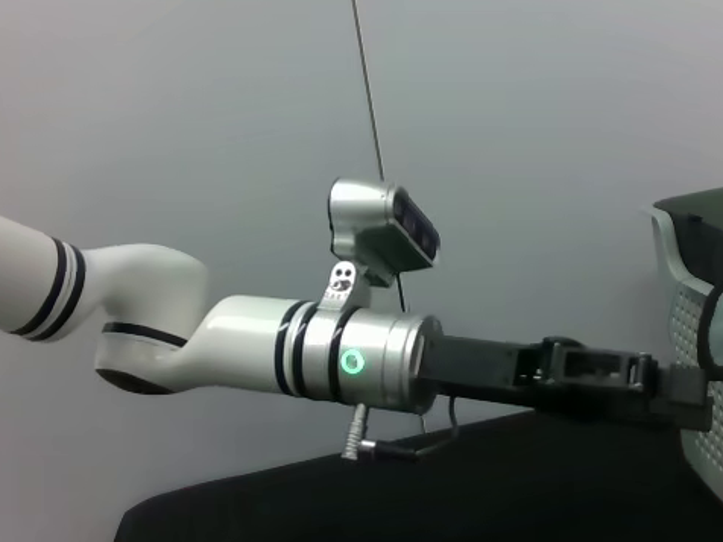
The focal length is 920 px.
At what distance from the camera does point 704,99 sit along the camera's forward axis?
79.0 centimetres

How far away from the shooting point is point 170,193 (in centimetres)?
74.9

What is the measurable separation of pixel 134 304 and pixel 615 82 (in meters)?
0.463

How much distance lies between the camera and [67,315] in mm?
499

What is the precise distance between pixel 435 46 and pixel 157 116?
0.230 m

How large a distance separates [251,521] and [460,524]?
0.524ft

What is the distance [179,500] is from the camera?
0.749 m

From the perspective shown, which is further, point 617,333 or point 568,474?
point 617,333

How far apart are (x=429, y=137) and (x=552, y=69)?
12.0 centimetres

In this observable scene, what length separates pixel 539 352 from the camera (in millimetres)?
467

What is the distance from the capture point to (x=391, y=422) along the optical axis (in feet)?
2.662

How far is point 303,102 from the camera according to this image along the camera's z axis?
74.7cm

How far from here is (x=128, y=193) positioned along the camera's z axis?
0.744 meters

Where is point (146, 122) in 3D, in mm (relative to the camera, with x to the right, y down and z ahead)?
(-168, -117, 735)

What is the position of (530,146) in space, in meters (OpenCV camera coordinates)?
(0.145, -0.107, 0.777)

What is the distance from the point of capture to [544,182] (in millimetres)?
785

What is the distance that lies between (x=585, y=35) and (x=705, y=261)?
11.09 inches

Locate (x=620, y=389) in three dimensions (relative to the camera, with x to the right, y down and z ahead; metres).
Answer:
(0.126, 0.058, 0.445)

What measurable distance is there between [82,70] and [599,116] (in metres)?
0.422
